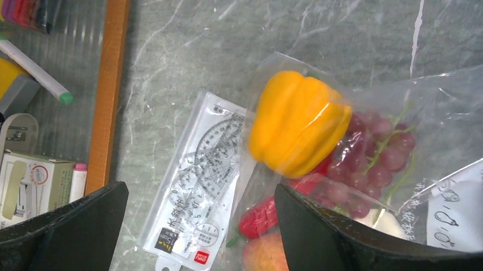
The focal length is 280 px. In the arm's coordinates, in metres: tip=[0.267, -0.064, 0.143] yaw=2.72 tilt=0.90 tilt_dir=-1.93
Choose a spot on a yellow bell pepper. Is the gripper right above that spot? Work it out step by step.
Yellow bell pepper: at (300, 124)
Where the gripper would land: (214, 174)
Offset right in the picture ≈ 0.068 m
Offset up in the picture ≈ 0.043 m
Picture right, in the arm's axes = (cos(yaw), sin(yaw)) = (cos(2.72), sin(2.72)) = (-0.912, 0.409)
Picture up, in the arm's axes = (-sin(yaw), cos(yaw)) = (-0.409, -0.912)
Move = offset right × picture right + offset up × picture up = 0.068 × (-0.912, 0.409) + 0.043 × (-0.409, -0.912) = (-0.080, -0.011) m
New position = tip + move = (0.267, -0.064) + (-0.080, -0.011) = (0.187, -0.075) m
Distance to move = √((-0.080)² + (-0.011)²) = 0.081 m
Lined up (within 0.02 m)? 0.081 ≥ 0.02, so no
